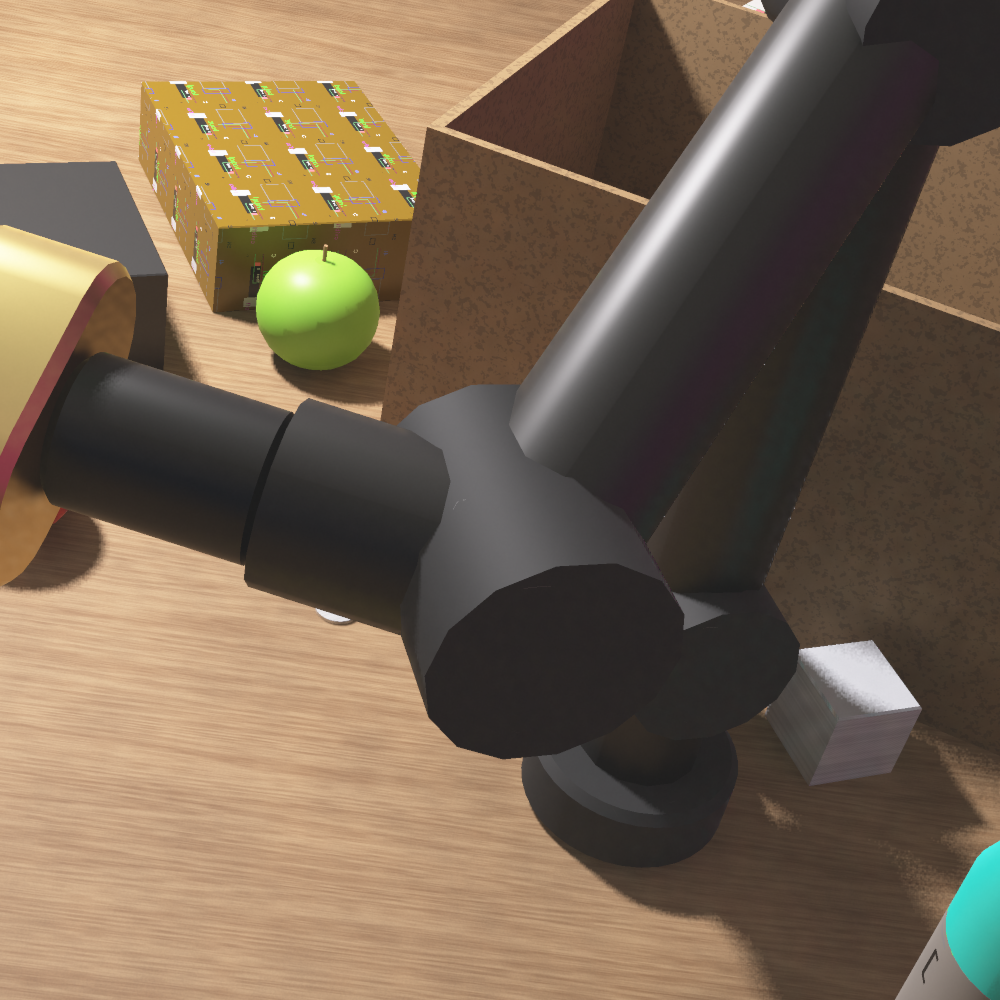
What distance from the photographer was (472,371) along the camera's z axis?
0.780 metres

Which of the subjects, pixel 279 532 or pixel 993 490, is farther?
pixel 993 490

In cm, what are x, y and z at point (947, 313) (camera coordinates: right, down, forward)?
(19.4, -8.1, 66.3)

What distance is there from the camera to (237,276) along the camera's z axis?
954 mm

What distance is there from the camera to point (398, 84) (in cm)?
129.2

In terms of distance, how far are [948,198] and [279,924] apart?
1.971 ft

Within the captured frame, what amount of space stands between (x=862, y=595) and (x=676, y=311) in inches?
14.68

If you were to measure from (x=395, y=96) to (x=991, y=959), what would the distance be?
0.943 metres

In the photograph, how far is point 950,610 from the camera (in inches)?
29.14

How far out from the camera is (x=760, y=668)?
24.26 inches

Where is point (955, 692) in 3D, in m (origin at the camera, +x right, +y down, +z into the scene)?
(0.228, 0.096, 0.764)

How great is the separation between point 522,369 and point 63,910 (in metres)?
0.335

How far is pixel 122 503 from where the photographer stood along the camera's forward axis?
415mm

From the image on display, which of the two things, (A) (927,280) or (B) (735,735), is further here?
(A) (927,280)

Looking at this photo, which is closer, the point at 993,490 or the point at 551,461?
the point at 551,461

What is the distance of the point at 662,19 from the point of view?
0.949 meters

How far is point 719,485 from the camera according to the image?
0.568 meters
